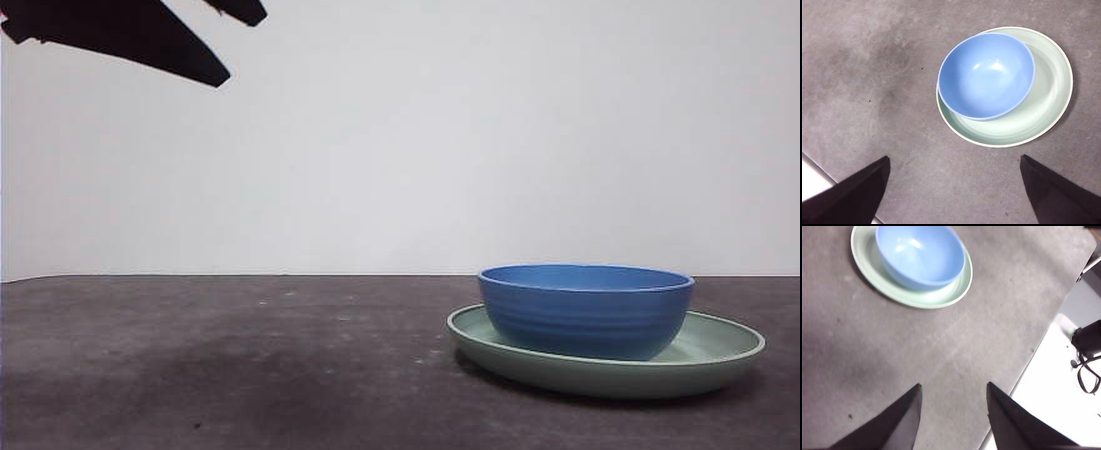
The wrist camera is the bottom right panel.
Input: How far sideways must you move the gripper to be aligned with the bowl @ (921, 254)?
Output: 6.1 cm to the left, more or less.
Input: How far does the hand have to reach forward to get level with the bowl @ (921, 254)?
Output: Around 30.5 cm to go.
